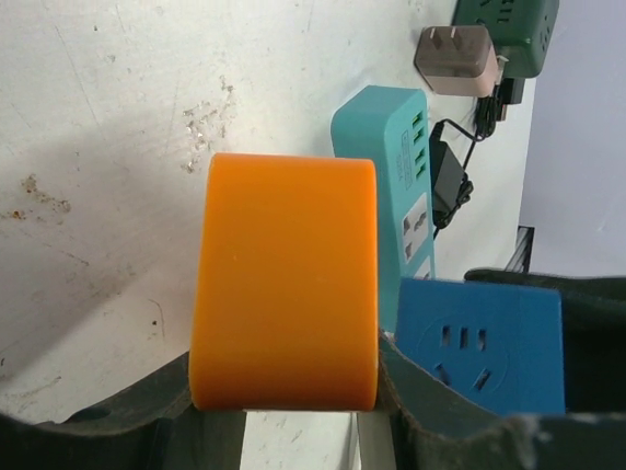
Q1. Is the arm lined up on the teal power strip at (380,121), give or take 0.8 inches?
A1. No

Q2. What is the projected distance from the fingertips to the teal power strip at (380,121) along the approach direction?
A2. 11.8 centimeters

